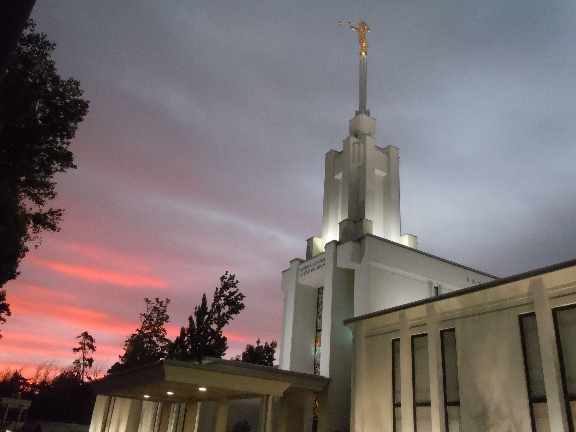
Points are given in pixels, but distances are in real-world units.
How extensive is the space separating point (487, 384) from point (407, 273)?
518 inches

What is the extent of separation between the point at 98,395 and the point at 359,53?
31761 mm

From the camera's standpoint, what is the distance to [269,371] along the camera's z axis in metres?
19.6

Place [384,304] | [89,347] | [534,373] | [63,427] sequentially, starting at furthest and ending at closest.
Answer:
[89,347] → [63,427] → [384,304] → [534,373]

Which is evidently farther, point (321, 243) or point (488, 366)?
point (321, 243)

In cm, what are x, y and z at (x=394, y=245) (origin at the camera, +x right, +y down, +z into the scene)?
(622, 174, 2723)

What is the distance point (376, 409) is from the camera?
1778cm

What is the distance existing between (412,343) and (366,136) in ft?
62.4

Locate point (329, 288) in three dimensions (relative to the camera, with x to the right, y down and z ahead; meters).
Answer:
(2.40, 4.20, 27.00)

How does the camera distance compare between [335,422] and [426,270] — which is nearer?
[335,422]

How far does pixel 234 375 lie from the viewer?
1587cm

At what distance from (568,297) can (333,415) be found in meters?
13.0

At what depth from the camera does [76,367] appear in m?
57.4

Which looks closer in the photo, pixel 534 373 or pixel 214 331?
pixel 534 373

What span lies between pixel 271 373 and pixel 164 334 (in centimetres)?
3312

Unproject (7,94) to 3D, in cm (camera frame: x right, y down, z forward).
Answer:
(-955, -412, 1591)

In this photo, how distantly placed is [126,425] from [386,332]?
673 inches

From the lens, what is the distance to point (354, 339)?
1959cm

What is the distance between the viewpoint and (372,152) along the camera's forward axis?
3275 centimetres

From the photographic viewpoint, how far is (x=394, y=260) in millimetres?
26766

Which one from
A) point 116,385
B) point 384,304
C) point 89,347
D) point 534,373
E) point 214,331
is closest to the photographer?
point 534,373

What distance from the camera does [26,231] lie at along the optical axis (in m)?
18.3

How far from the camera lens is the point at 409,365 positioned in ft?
55.1
